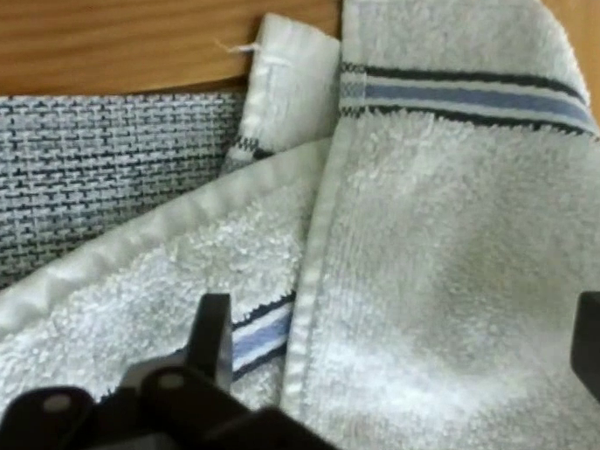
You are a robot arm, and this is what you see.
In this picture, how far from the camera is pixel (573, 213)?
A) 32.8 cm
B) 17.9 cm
B) 17.9 cm
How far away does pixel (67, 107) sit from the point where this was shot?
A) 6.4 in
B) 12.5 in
A) 6.4 in
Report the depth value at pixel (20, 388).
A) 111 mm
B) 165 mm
B) 165 mm
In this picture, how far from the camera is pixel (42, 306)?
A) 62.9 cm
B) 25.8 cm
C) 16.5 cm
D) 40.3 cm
C) 16.5 cm
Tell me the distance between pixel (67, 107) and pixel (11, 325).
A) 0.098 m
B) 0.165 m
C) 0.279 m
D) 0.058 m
D) 0.058 m
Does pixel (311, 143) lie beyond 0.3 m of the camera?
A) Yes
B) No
B) No
